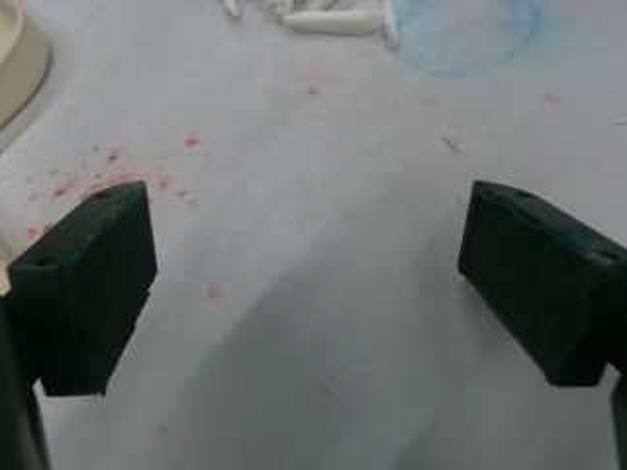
The depth of the surface at column 230, row 173 is 138 mm.
The surface at column 400, row 314 and the surface at column 191, row 153 sit about 89 mm from each other.
From where the picture was taken, the surface at column 612, row 63 is about 124 mm away.
The surface at column 400, row 314 has a depth from the camera of 108 mm.
Seen from the camera, the surface at column 191, row 153 lies at a depth of 146 mm.
The surface at column 596, row 67 has a depth from the camera of 124 mm.
As for the surface at column 300, row 224 and the surface at column 185, row 98, the farther away is the surface at column 185, row 98.
